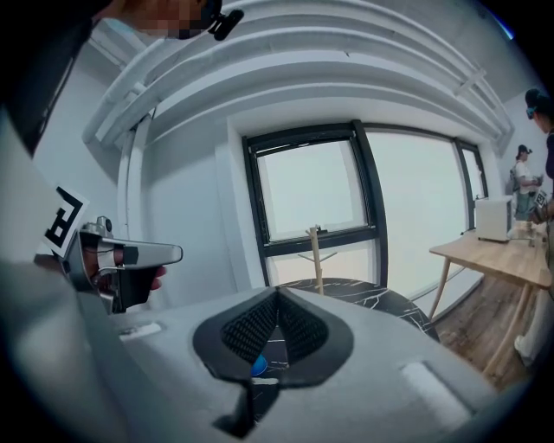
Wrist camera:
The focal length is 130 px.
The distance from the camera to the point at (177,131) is 709 mm.
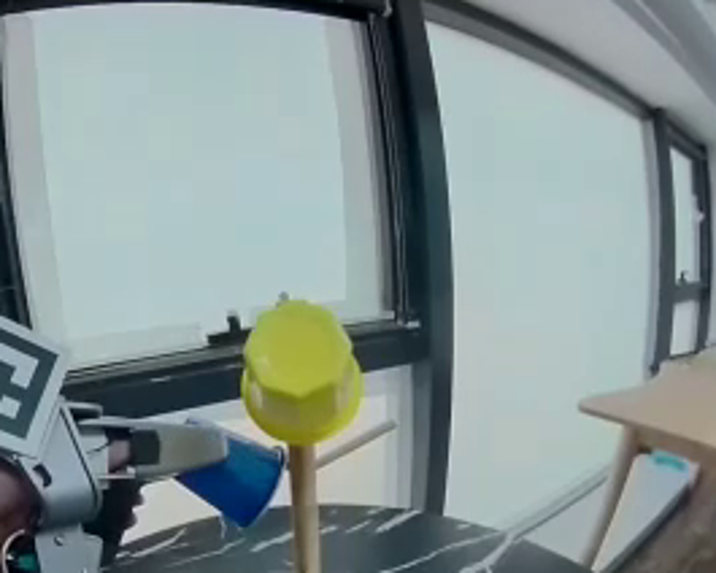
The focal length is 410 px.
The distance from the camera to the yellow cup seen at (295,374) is 176 mm.
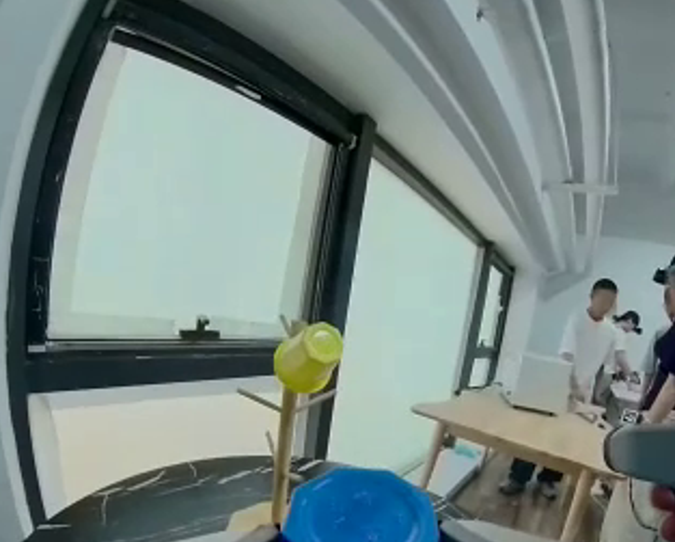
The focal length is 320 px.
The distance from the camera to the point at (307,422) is 1124 mm.
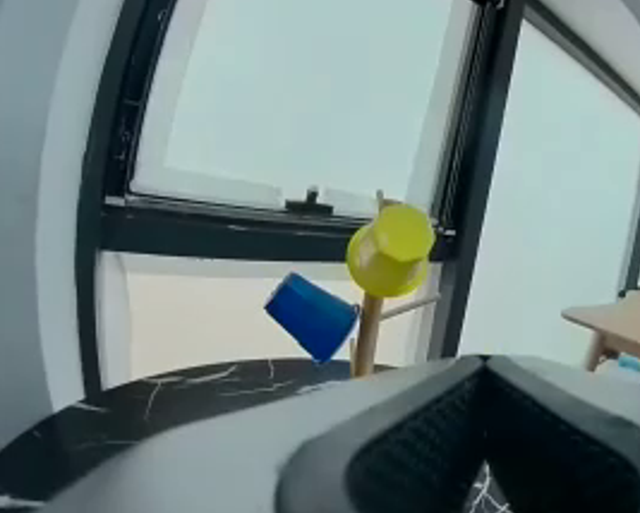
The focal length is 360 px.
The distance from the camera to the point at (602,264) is 1652 mm.
